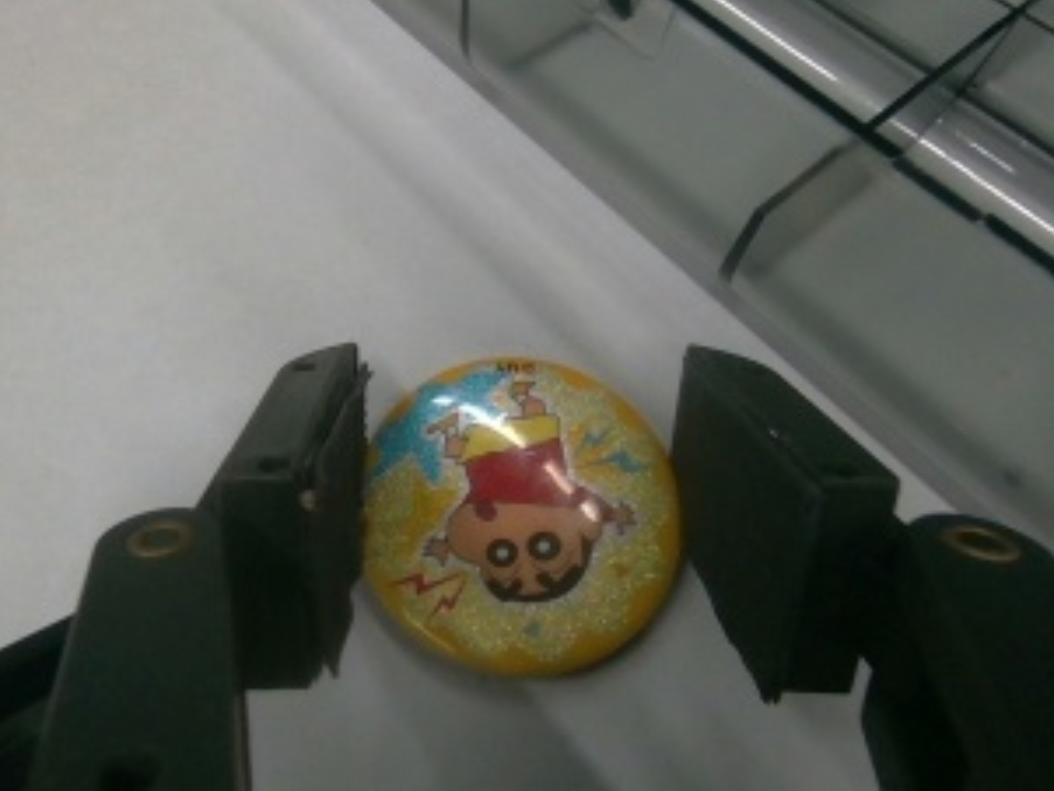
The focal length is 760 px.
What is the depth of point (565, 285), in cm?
12.4
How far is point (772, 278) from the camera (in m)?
0.12
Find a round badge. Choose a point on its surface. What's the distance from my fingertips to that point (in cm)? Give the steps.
Where the fingertips would meet: pixel (503, 414), depth ≈ 11.2 cm
Round badge: pixel (519, 502), depth ≈ 8.6 cm
Ahead = object depth - fingertip depth = 8.6 - 11.2 = -2.6 cm
Right of the fingertips ≈ 0.0 cm
Down from the fingertips ≈ 0.8 cm
Total distance = √(ahead² + right² + down²) = √((-2.6)² + 0.0² + 0.8²) = 2.7 cm
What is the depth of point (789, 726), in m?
0.10
